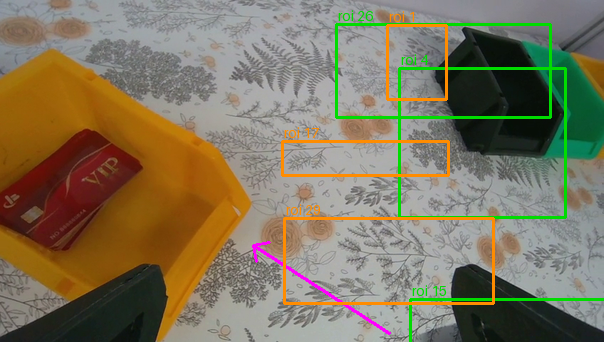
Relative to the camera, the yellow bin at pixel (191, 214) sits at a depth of twenty-seven centimetres.
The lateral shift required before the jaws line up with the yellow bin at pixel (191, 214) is ten centimetres left.
